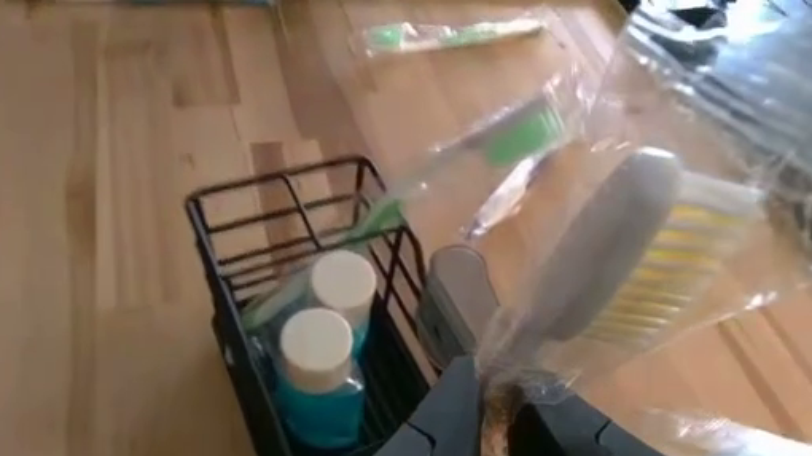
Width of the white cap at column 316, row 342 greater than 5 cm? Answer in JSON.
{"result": false}
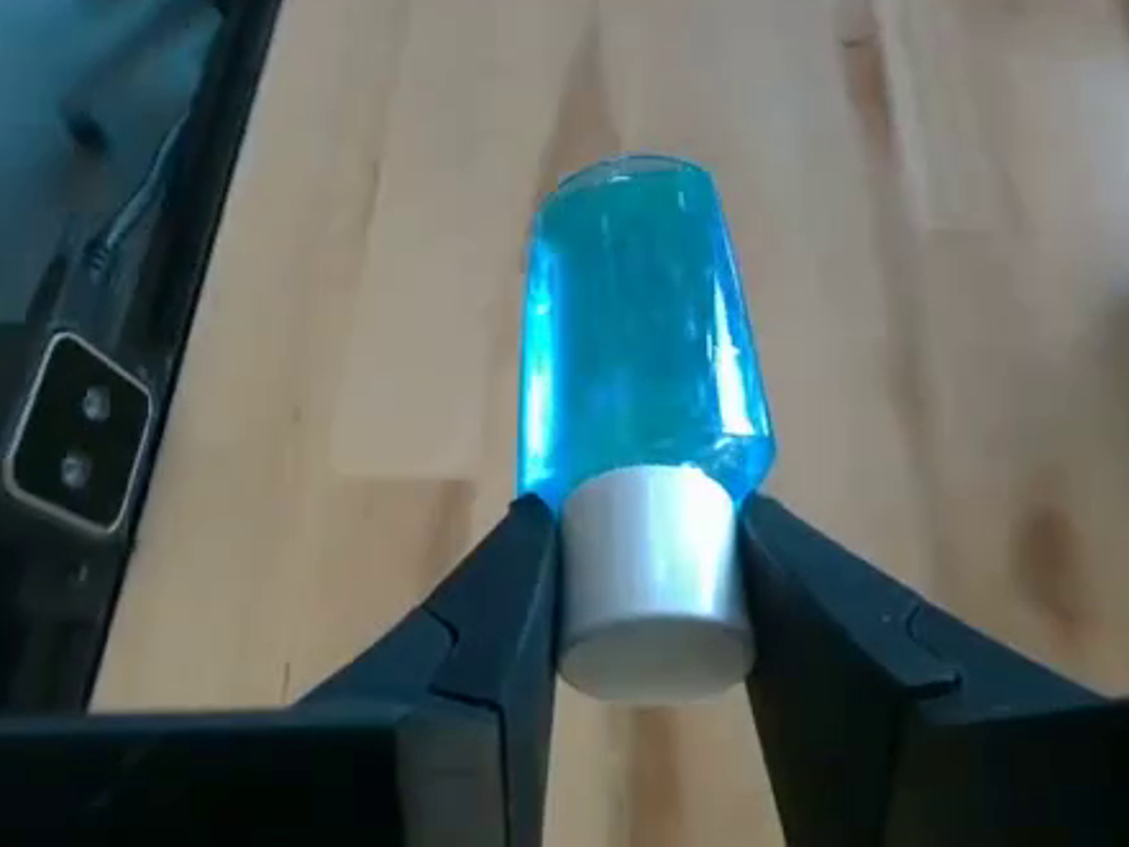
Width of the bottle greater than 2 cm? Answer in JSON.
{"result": true}
